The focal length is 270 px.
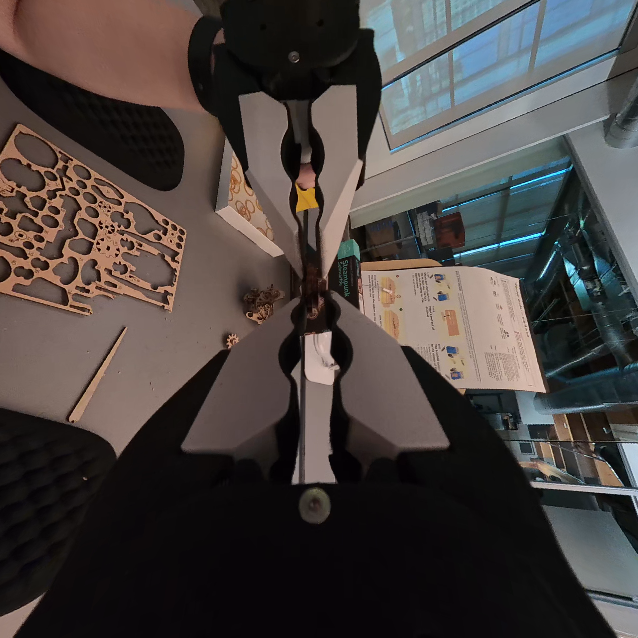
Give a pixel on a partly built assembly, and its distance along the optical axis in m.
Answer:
(262, 303), 0.476 m

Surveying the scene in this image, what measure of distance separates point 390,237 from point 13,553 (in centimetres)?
400.5

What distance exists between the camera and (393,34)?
2.272 meters

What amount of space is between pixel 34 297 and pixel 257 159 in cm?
26.0

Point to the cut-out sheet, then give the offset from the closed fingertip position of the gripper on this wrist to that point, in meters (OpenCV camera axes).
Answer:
(79, 224), offset (-0.254, -0.088, 0.133)

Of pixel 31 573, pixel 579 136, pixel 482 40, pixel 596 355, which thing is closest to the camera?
pixel 31 573

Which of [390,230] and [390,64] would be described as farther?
[390,230]

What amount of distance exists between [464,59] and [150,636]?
366.0 centimetres

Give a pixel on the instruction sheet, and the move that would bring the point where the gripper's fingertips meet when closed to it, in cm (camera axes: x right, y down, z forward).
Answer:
[449, 331], offset (28.5, 4.0, 43.0)

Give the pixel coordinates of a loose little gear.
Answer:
(232, 341)

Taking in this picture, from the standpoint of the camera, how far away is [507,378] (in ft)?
1.798

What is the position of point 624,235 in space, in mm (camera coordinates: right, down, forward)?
(2555, -695, 2236)

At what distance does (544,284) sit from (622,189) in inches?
123.58

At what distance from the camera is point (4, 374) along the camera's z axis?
0.222 meters

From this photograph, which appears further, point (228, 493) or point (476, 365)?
point (476, 365)

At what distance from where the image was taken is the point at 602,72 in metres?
2.459

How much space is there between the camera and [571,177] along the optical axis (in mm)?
3537

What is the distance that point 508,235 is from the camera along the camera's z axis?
15.524 ft

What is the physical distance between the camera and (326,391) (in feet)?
2.396

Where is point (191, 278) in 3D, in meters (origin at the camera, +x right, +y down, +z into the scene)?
(-0.191, -0.060, 0.402)

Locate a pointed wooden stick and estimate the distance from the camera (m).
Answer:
(98, 374), 0.277 m

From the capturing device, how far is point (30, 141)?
261 millimetres
